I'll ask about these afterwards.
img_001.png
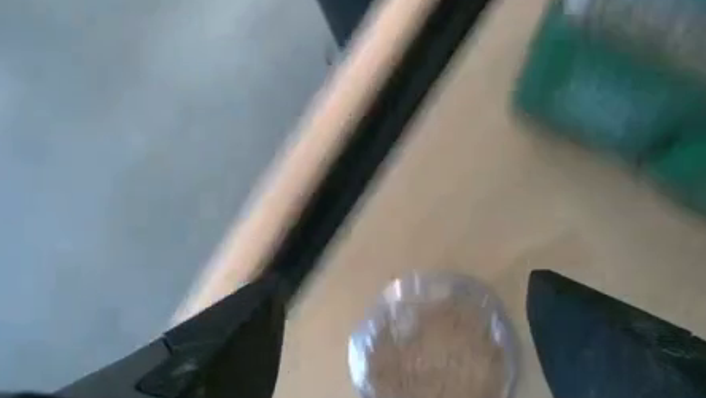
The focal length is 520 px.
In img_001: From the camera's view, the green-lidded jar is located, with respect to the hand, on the right.
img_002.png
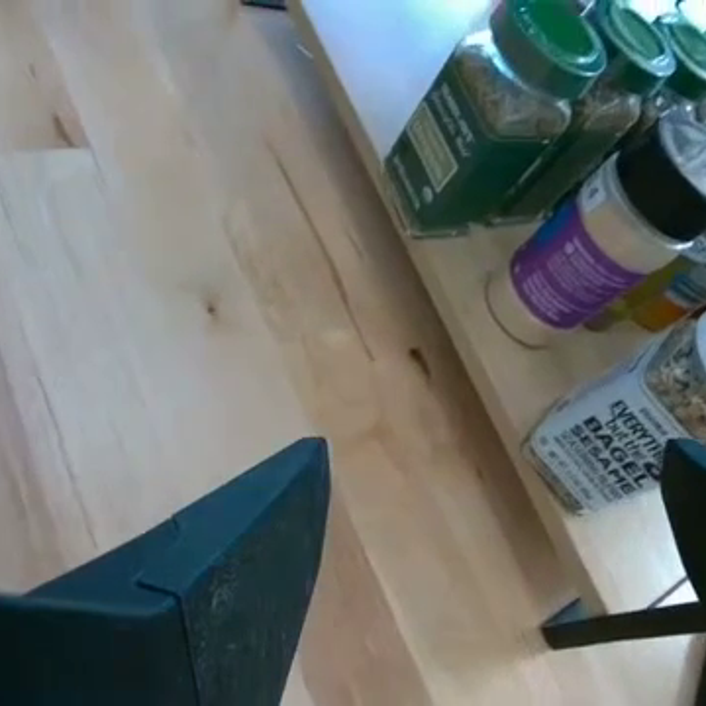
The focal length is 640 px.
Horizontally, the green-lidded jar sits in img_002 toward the right.
